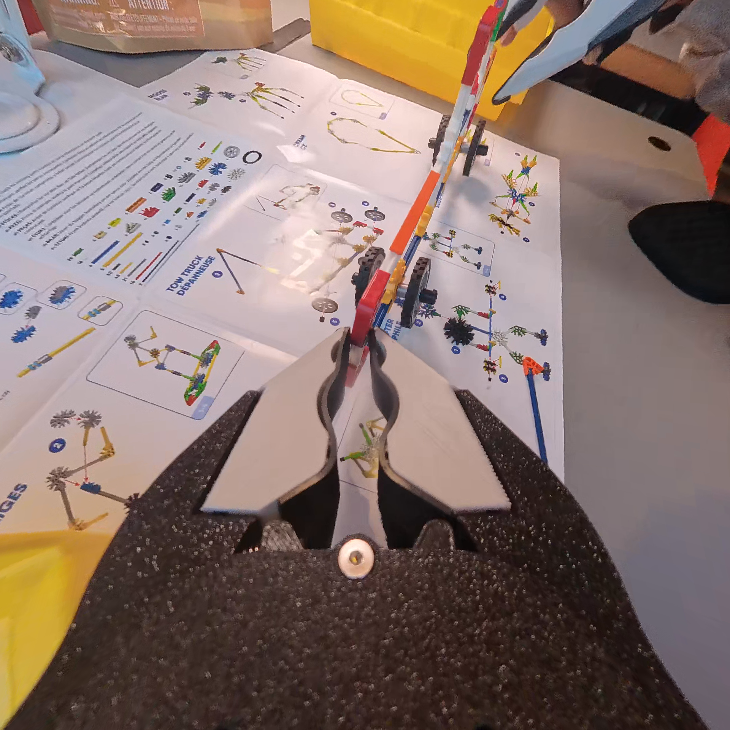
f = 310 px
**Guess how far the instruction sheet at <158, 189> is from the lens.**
I'd say 24.1 centimetres.

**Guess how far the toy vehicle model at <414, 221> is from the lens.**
I'd say 14.4 centimetres.

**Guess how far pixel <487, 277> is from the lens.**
I'd say 26.4 centimetres.

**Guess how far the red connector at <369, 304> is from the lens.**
I'd say 12.1 centimetres.

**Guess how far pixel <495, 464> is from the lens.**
I'd say 7.3 centimetres.

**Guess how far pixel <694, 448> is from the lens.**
I'd say 21.9 centimetres.

